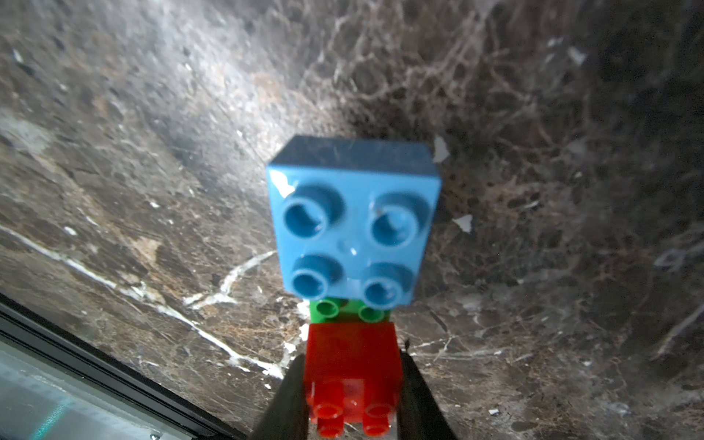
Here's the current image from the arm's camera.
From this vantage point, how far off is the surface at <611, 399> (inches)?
Roughly 5.7 inches from the viewpoint.
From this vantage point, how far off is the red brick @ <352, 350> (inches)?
Roughly 3.2 inches from the viewpoint.
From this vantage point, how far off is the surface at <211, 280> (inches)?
Roughly 4.9 inches from the viewpoint.
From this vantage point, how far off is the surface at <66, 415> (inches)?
Roughly 10.1 inches from the viewpoint.
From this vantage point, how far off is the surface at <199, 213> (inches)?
Roughly 4.0 inches from the viewpoint.
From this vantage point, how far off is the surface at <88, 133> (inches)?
Roughly 3.4 inches from the viewpoint.
